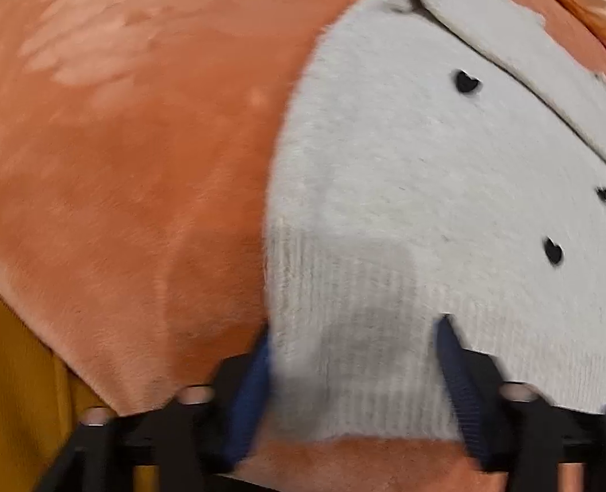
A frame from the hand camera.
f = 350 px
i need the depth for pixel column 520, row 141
Close to 20.2 centimetres.
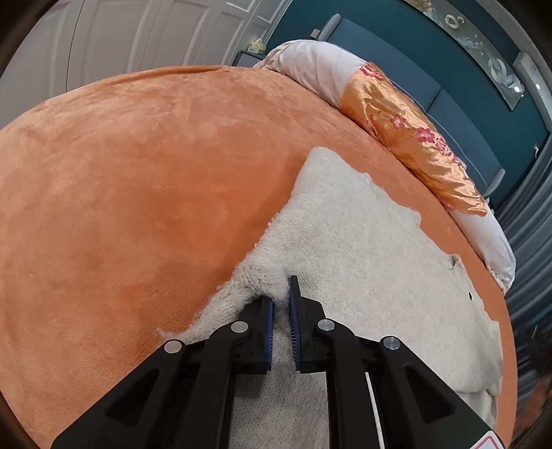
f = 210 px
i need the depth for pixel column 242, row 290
Close to 9.8 centimetres.
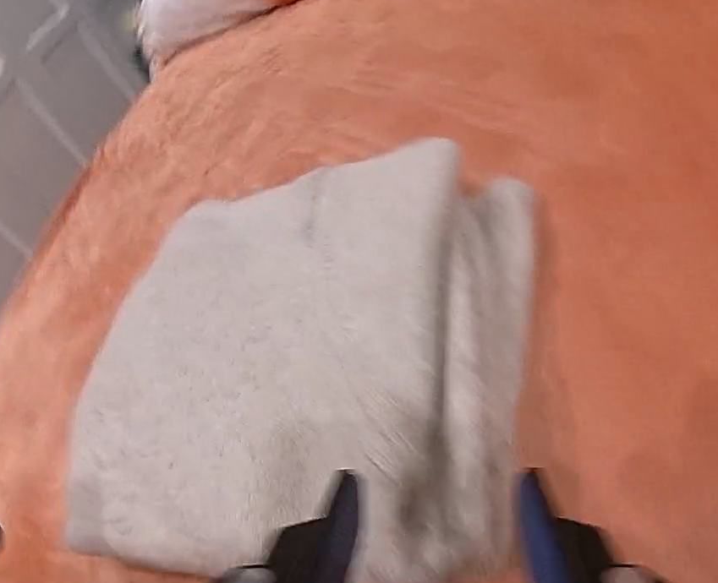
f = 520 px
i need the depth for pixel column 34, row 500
Close to 34.6 centimetres.
